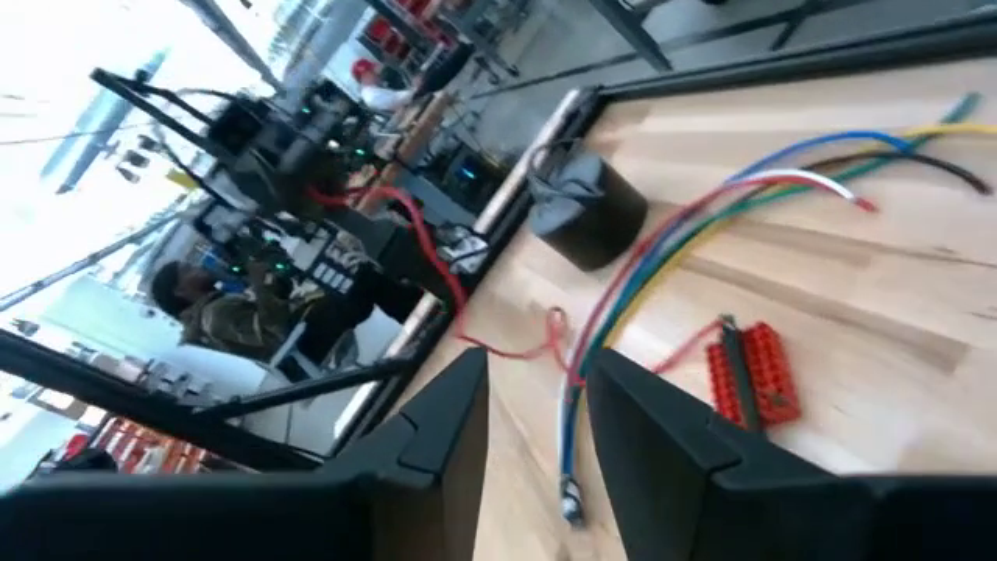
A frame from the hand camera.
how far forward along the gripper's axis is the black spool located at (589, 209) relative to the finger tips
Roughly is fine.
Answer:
38 cm
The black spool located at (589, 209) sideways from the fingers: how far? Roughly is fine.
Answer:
8 cm right
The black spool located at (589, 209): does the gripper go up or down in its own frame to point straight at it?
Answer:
down
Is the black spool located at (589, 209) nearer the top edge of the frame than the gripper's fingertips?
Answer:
yes
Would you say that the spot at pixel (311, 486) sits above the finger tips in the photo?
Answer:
no
